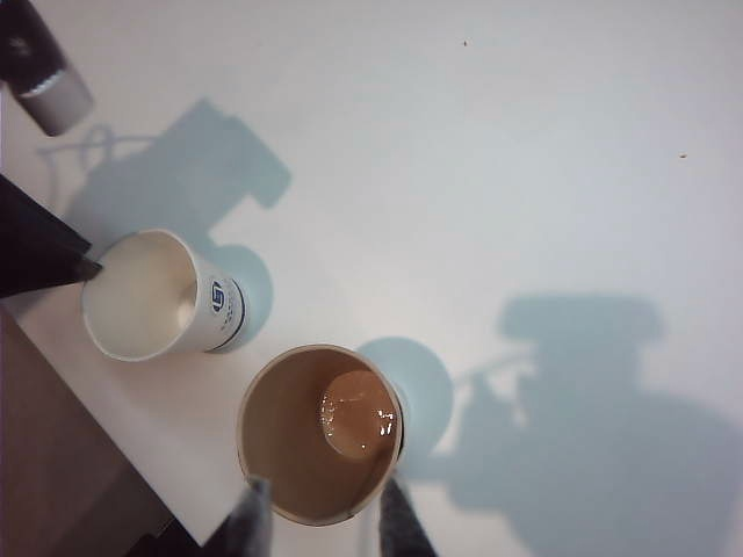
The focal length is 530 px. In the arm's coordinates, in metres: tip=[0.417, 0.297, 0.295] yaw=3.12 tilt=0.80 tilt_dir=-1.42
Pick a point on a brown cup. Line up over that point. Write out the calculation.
Brown cup: at (319, 447)
Spot straight below the gripper: (437, 428)
Error right in the image ≈ -0.064 m
Error up in the image ≈ -0.010 m
Image right, in the arm's axes = (cos(yaw), sin(yaw)) = (cos(3.12), sin(3.12)) = (-1.000, 0.022)
Image up, in the arm's axes = (-sin(yaw), cos(yaw)) = (-0.022, -1.000)
Move = error right · image right + error up · image up = -0.064 · (-1.000, 0.022) + (-0.010) · (-0.022, -1.000) = (0.064, 0.009) m
Goal = tip + move = (0.417, 0.297) + (0.064, 0.009) = (0.481, 0.306) m
Length of the move = √(0.064² + 0.009²) = 0.065 m
Lined up to begin with (within 0.02 m)? 0.065 ≥ 0.02, so no
